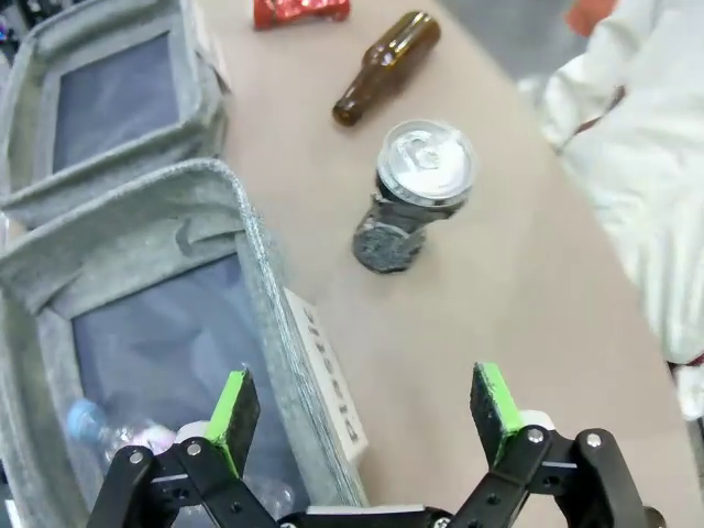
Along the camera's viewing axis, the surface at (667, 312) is 32.4 cm out.
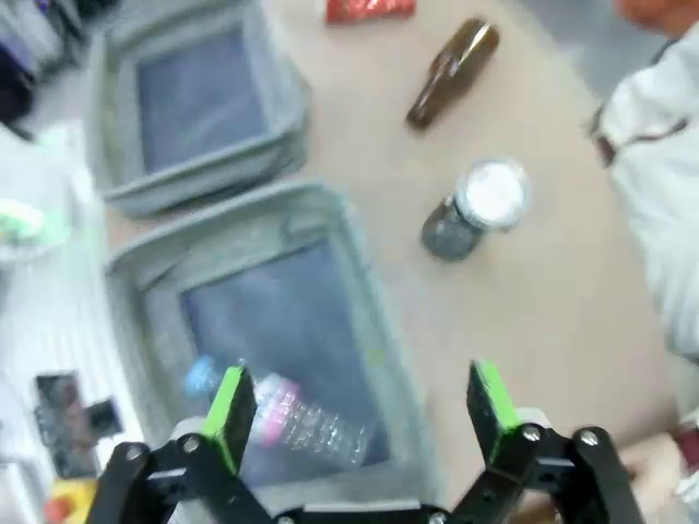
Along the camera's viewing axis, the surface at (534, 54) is 45.2 cm out.
